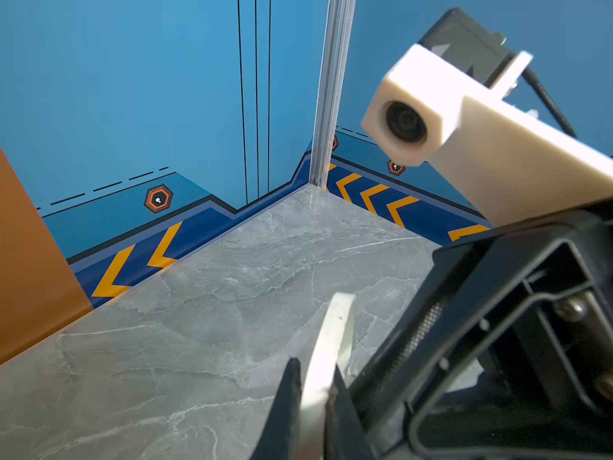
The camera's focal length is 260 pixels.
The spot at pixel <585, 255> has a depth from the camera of 6.8 centimetres.
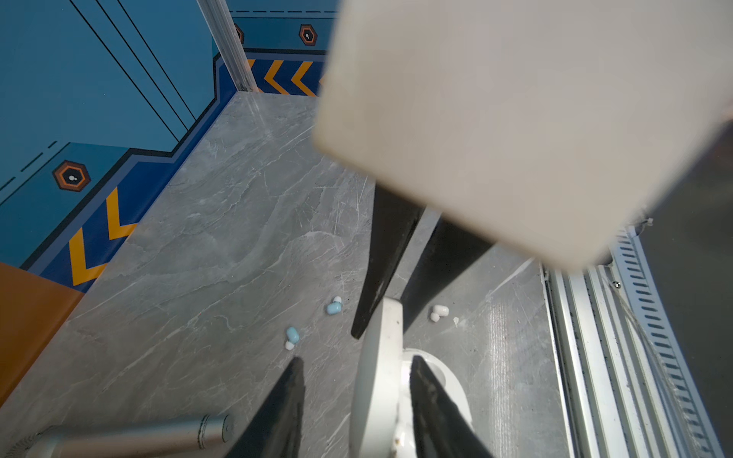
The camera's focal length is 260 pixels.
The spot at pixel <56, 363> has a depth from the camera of 36.6 centimetres.
